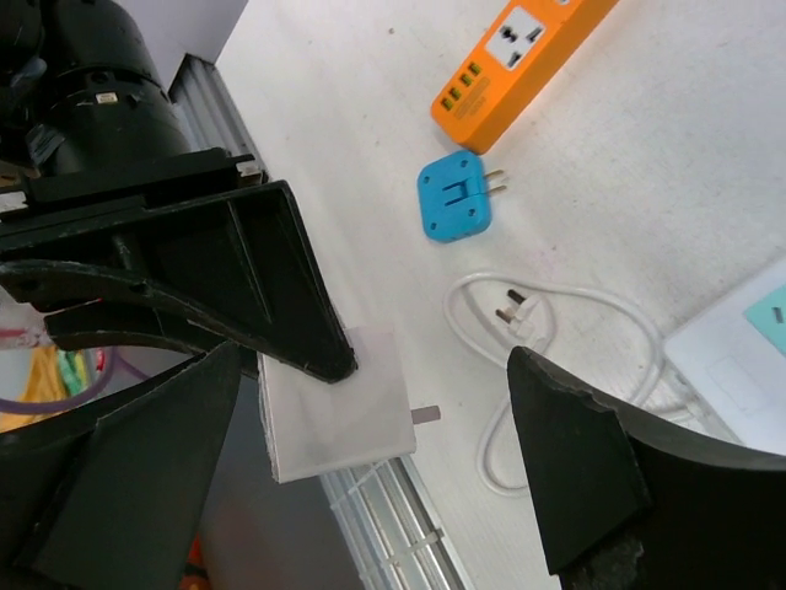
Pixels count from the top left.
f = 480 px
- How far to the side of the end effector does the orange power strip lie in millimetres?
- Right 90mm
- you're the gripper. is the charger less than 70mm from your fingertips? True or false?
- True
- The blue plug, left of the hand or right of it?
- Right
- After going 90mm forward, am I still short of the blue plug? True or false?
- True
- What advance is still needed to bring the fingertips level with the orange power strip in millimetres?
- 263mm
